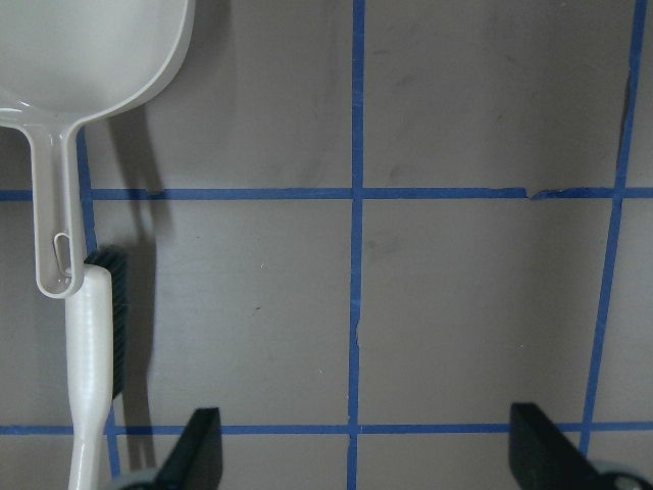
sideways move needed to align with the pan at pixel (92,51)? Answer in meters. 0.212 m left, roughly.
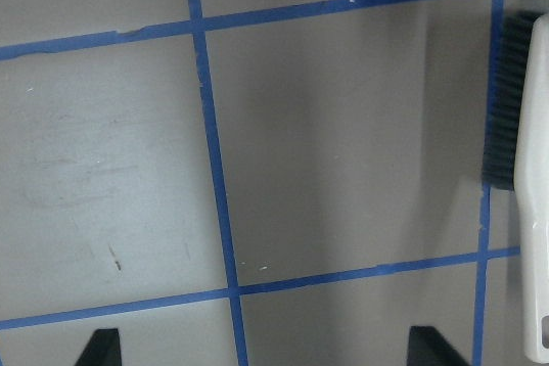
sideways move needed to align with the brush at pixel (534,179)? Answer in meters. 0.221 m right, roughly.
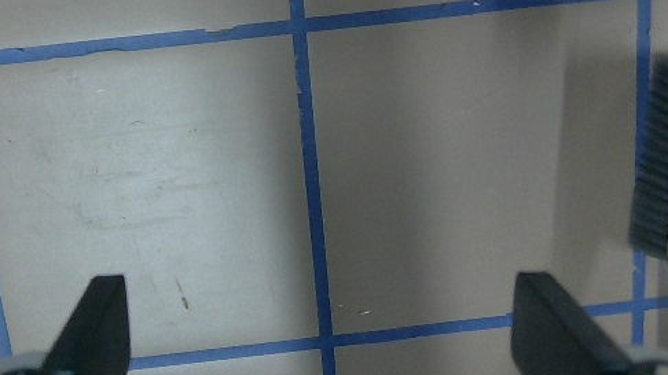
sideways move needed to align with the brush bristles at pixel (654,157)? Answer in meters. 0.256 m right, roughly.
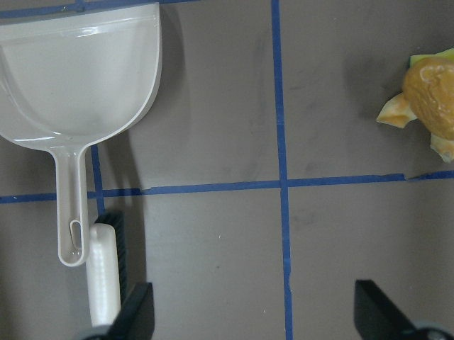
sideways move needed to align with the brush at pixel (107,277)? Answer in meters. 0.155 m left, roughly.
